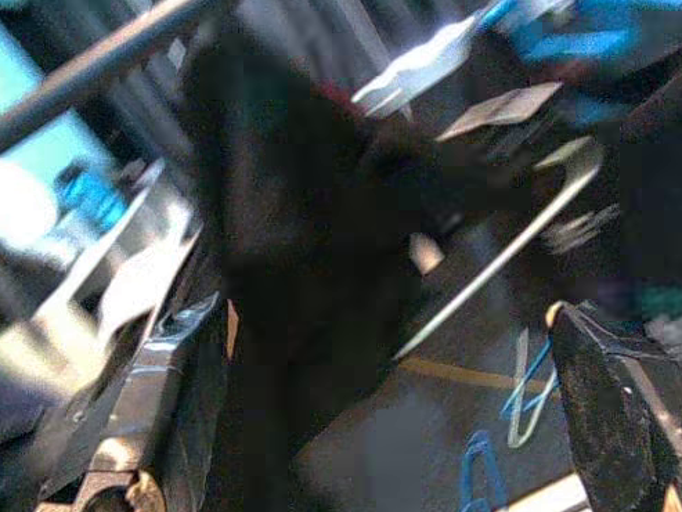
camera to the point at (62, 475) distance pls
Measure in millimetres.
~68 mm
Does the point at (80, 505) lie beyond 90 mm of the camera?
No
How far off is the point at (162, 440) from whoever took this picture? Measure in millimetres.
~70 mm
